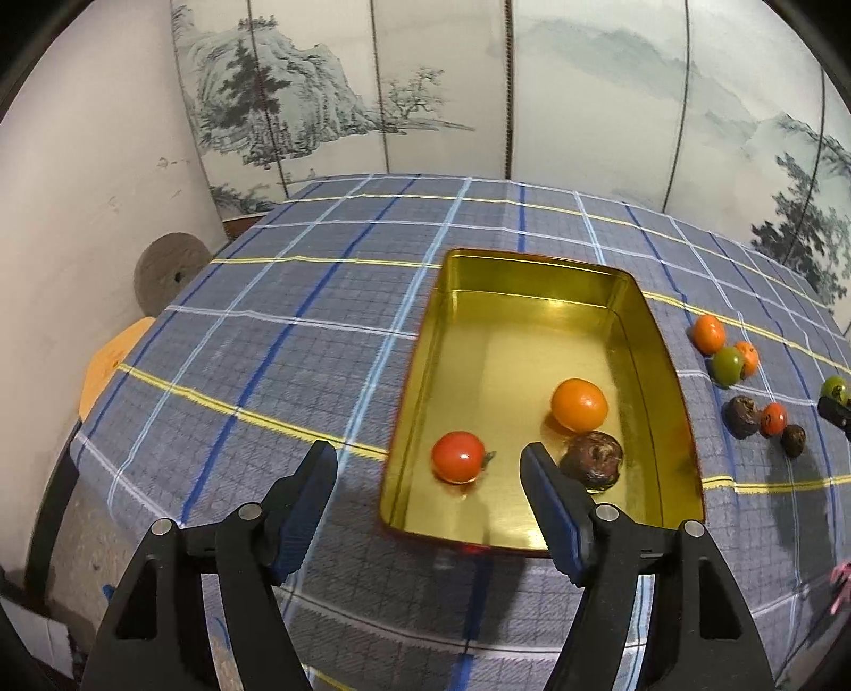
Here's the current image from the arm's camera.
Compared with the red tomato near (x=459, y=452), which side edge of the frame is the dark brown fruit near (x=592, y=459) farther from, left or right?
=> Left
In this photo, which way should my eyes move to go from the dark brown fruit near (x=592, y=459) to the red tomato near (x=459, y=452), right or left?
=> Left
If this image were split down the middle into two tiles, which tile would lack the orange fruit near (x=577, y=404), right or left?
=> Left
